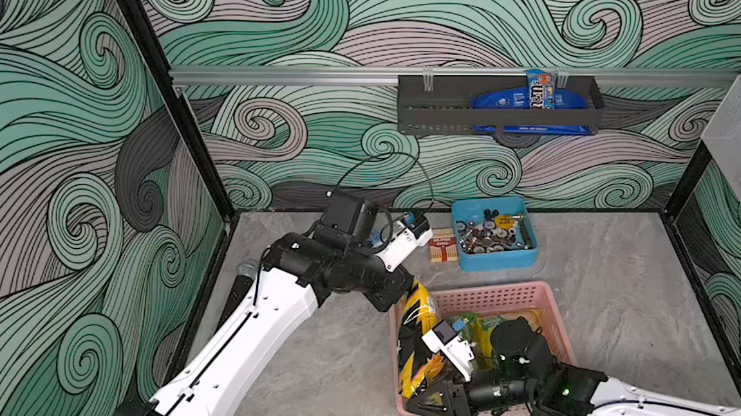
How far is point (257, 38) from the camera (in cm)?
93.6
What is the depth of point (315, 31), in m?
0.922
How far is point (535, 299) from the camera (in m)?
1.019
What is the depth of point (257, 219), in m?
1.224
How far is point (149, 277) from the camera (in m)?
0.941
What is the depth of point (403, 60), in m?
0.973
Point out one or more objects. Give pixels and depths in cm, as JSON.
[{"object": "assorted small parts in tray", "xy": [496, 233], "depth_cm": 117.4}, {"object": "black metal frame post", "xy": [192, 124], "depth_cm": 106.2}, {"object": "blue snack package on shelf", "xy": [541, 92], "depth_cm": 91.5}]
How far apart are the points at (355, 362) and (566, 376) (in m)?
0.478
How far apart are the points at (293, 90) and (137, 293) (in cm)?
52.1
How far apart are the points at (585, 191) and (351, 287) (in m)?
0.818
